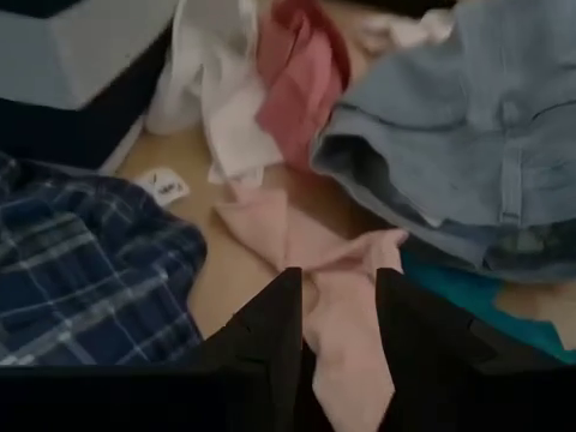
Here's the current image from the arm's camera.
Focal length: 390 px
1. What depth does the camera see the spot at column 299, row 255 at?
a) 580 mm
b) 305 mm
b) 305 mm
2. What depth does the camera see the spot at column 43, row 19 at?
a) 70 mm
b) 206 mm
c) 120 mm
b) 206 mm
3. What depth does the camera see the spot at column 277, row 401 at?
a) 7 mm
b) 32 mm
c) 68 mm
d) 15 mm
c) 68 mm
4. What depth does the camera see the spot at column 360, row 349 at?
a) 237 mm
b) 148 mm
a) 237 mm
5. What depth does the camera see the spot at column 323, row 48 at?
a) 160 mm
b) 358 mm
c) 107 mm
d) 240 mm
b) 358 mm
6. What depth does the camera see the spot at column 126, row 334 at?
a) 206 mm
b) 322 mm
a) 206 mm
